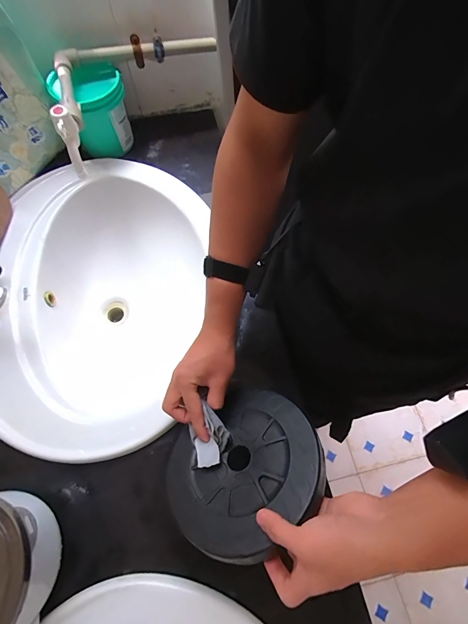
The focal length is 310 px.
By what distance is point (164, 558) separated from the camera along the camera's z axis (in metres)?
0.386

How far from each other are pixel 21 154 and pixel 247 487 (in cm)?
67.9

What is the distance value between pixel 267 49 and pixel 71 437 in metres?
0.491

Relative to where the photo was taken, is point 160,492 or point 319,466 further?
point 160,492

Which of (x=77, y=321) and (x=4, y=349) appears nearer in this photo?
(x=4, y=349)

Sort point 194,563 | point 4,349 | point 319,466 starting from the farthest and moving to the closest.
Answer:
point 4,349 → point 194,563 → point 319,466

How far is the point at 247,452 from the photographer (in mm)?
368

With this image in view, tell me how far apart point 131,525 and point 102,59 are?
2.480 feet

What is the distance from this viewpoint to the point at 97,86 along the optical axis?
0.567 metres

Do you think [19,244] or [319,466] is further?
[19,244]

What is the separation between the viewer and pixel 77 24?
0.577m

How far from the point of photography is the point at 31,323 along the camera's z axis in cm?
53.1

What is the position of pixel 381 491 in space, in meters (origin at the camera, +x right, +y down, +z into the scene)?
(0.508, 0.621, 1.081)

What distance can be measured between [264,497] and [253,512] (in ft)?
0.059

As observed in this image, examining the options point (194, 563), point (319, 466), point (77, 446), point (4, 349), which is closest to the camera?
point (319, 466)

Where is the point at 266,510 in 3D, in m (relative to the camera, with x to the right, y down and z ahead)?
(0.032, 0.193, 0.305)

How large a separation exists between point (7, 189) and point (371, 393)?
728 mm

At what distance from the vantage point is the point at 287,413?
38.0 centimetres

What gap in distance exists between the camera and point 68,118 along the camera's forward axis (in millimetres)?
465

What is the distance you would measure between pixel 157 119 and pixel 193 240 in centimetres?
27.8

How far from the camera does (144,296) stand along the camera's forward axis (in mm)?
712

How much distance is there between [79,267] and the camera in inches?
24.59

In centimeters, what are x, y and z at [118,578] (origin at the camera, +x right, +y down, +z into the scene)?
(-13.7, 31.7, 37.2)
